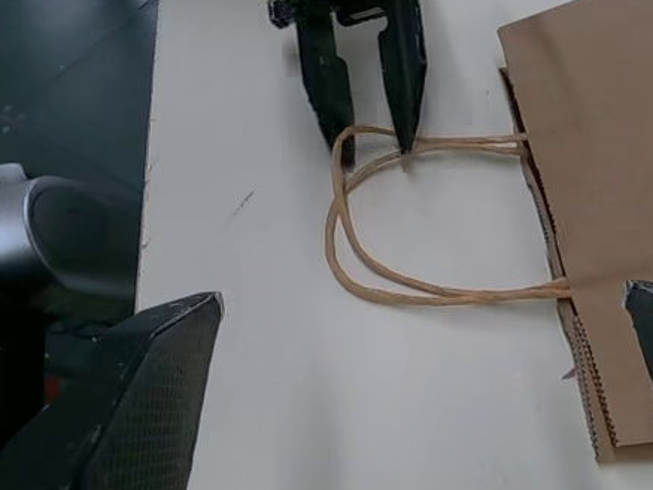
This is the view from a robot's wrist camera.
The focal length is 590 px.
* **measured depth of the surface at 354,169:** 26cm
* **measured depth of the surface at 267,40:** 30cm
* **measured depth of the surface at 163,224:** 25cm
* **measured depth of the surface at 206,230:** 25cm
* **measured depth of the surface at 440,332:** 21cm
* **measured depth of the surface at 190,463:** 9cm
